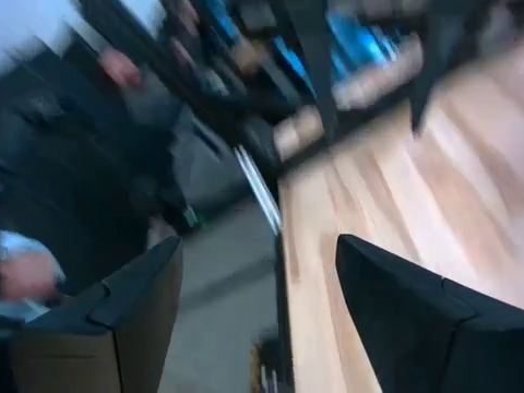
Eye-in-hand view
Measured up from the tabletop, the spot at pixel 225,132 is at 151 millimetres.
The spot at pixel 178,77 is 275 millimetres above the tabletop.
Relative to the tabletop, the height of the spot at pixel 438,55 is 267 millimetres.
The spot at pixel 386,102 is 19 millimetres above the tabletop.
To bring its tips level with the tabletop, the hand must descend 310 millimetres.
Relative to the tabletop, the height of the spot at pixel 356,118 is 19 millimetres.
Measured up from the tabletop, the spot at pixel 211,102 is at 207 millimetres.
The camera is 379 millimetres above the tabletop.
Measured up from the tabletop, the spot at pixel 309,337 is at 0 millimetres.
